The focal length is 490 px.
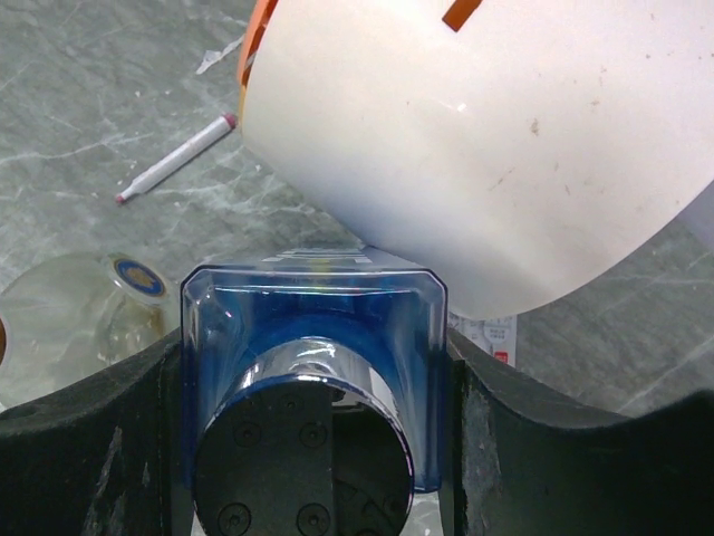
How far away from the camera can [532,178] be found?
0.602 ft

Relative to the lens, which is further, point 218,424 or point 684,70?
point 684,70

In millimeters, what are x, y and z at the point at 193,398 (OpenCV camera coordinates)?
(-38, 30, 112)

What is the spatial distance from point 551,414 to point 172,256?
34.5cm

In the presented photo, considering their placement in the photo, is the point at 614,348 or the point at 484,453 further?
the point at 614,348

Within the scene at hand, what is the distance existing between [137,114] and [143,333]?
0.233 meters

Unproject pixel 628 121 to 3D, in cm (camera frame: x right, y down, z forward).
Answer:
(9.5, -5.2, 17.2)

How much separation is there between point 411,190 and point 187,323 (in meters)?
0.122

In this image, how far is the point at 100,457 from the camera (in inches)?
2.84

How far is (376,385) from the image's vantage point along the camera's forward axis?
99 millimetres

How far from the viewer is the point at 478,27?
168 mm

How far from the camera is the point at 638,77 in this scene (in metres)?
0.170

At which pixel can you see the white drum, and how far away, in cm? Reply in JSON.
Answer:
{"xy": [529, 144], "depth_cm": 17.9}

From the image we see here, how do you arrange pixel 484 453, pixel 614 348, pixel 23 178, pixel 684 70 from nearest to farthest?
pixel 484 453 → pixel 684 70 → pixel 23 178 → pixel 614 348

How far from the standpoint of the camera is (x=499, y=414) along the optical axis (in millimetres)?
76

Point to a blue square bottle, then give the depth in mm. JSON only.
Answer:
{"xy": [311, 313], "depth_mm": 115}

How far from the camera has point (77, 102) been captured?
371mm

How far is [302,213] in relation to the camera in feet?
1.285

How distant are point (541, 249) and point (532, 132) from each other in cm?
4.8
